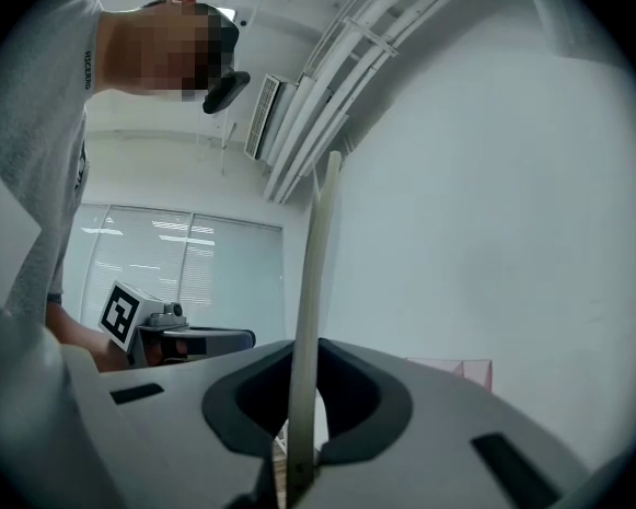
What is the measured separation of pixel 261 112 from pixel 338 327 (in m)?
1.90

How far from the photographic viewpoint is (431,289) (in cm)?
70.0

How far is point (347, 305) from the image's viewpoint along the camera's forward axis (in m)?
1.21

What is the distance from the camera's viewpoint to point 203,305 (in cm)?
131.7

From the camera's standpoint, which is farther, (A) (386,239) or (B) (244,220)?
(B) (244,220)

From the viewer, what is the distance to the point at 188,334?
0.13 m

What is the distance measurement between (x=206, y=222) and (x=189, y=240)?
25.5 centimetres

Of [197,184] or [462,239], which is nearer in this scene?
[462,239]

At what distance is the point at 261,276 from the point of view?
5.522 feet

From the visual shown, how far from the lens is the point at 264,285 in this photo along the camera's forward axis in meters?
1.67

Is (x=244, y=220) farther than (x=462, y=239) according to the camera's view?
Yes

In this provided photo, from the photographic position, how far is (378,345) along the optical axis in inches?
35.94

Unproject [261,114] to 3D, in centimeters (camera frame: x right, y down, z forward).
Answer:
(-46.7, -119.6, 112.2)

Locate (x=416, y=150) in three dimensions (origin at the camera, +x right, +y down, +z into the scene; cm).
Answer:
(57.2, -60.0, 79.8)

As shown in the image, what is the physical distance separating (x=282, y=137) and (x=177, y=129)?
151.3 cm

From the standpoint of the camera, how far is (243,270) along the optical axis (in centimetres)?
160.6

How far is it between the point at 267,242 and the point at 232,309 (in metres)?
0.81

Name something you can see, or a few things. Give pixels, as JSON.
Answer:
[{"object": "notebook", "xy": [315, 302]}]
